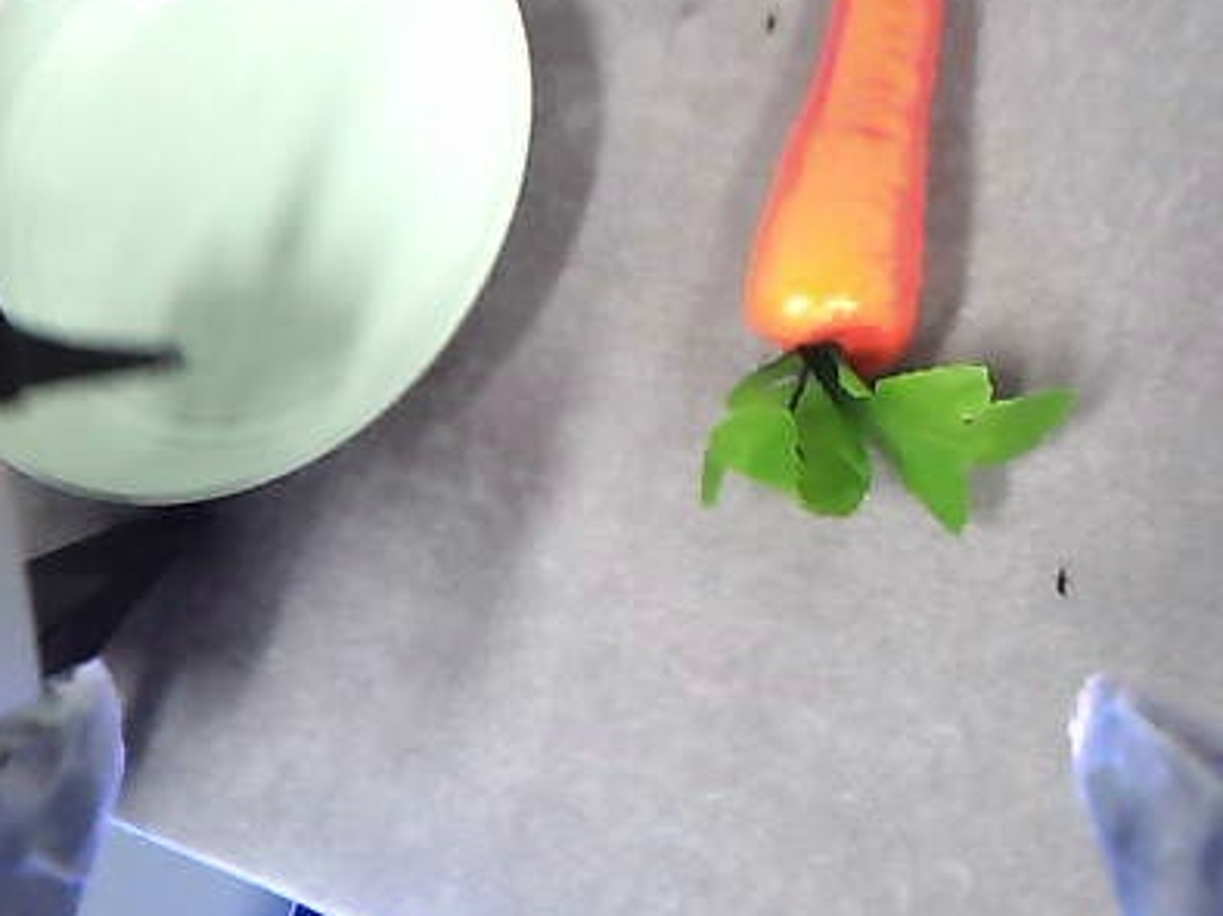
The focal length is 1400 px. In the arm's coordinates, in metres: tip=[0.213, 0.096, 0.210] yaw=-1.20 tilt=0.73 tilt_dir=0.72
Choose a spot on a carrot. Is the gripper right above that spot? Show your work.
Carrot: pixel (836, 265)
Going straight down, the gripper lands at: (858, 824)
Error right in the picture ≈ 0.006 m
Error up in the picture ≈ 0.119 m
Picture right, in the arm's axes = (cos(yaw), sin(yaw)) = (cos(-1.20), sin(-1.20)) = (0.362, -0.932)
Picture up, in the arm's axes = (-sin(yaw), cos(yaw)) = (0.932, 0.362)
Move = error right × picture right + error up × picture up = 0.006 × (0.362, -0.932) + 0.119 × (0.932, 0.362) = (0.113, 0.037) m
New position = tip + move = (0.213, 0.096) + (0.113, 0.037) = (0.326, 0.133) m
Distance to move = √(0.113² + 0.037²) = 0.119 m
Lined up (within 0.02 m)? 0.119 ≥ 0.02, so no
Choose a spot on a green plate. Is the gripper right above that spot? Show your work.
Green plate: pixel (228, 131)
Going straight down, the gripper lands at: (858, 824)
Error right in the picture ≈ -0.179 m
Error up in the picture ≈ 0.201 m
Picture right, in the arm's axes = (cos(yaw), sin(yaw)) = (cos(-1.20), sin(-1.20)) = (0.362, -0.932)
Picture up, in the arm's axes = (-sin(yaw), cos(yaw)) = (0.932, 0.362)
Move = error right × picture right + error up × picture up = -0.179 × (0.362, -0.932) + 0.201 × (0.932, 0.362) = (0.123, 0.240) m
New position = tip + move = (0.213, 0.096) + (0.123, 0.240) = (0.336, 0.336) m
Distance to move = √(0.123² + 0.240²) = 0.270 m
Lined up (within 0.02 m)? 0.270 ≥ 0.02, so no
